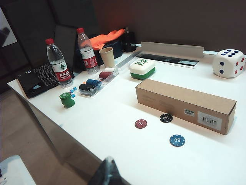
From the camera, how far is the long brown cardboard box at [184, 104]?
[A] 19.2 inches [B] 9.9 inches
A
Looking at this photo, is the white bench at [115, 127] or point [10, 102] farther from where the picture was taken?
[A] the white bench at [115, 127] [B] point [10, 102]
B
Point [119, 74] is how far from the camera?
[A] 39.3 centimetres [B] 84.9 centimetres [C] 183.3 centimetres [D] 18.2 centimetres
B
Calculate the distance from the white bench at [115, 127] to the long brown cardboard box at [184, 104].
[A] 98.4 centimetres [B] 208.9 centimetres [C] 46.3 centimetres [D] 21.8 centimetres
D
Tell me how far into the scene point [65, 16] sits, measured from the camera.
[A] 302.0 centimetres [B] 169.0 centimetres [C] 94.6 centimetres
A
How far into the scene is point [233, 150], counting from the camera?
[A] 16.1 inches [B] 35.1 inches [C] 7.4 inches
A
